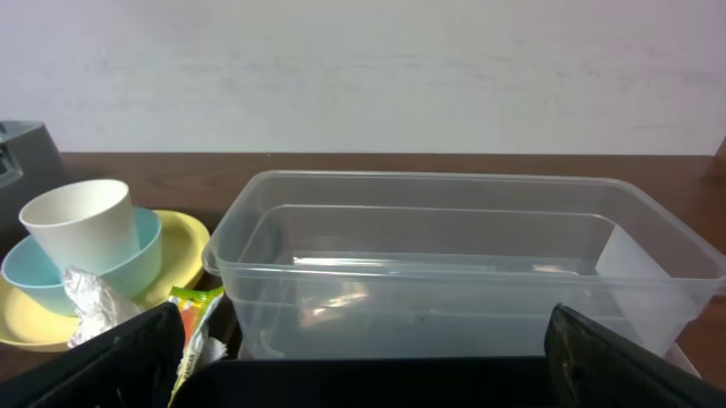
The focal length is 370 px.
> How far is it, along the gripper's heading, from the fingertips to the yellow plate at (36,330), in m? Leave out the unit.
0.151
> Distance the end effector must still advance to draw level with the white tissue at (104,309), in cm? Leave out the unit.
12.3
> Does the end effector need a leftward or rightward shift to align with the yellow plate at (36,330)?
left
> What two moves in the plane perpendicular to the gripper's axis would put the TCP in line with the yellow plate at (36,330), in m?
left 0.261 and down 0.145
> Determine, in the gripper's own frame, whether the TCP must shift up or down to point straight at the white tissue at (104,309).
down
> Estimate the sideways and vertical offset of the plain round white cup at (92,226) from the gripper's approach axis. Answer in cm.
left 21.3 and down 6.6
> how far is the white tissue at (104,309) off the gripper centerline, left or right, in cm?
left 17.4
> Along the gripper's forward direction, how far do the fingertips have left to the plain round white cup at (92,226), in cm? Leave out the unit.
18.1
